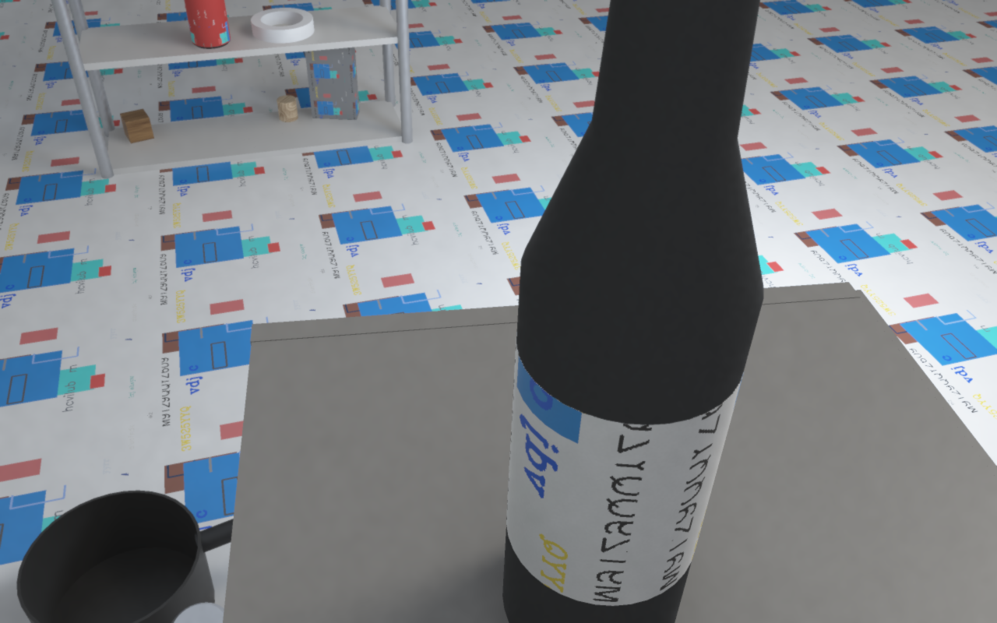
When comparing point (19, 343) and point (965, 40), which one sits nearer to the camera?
point (19, 343)

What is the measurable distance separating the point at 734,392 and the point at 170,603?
29.91 inches

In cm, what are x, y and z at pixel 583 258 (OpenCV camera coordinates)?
(1.9, -1.2, 19.5)

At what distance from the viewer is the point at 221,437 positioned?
112.3cm

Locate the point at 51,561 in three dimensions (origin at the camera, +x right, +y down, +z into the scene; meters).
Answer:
(-0.459, 0.256, 0.907)

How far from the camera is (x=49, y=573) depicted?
906 mm

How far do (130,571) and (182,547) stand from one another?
58 millimetres

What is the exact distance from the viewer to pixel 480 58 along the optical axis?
2.082 m

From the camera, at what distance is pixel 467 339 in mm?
410

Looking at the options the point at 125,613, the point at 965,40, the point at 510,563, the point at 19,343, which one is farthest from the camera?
the point at 965,40

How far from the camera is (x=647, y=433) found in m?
0.212

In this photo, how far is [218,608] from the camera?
0.784m

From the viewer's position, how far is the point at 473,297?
136.4cm

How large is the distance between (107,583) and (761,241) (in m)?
1.114

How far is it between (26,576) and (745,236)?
2.905 feet

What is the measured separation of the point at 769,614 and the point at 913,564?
0.061 metres

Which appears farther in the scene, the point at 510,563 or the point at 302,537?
the point at 302,537

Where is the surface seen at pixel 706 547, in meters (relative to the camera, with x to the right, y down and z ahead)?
(0.076, 0.086, 0.322)

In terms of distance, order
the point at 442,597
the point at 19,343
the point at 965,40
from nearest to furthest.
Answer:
the point at 442,597 < the point at 19,343 < the point at 965,40

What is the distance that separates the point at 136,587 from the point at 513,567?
2.642ft

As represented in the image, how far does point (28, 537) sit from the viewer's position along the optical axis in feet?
3.267

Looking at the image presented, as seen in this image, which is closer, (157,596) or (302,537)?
(302,537)

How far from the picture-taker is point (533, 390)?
0.223 meters
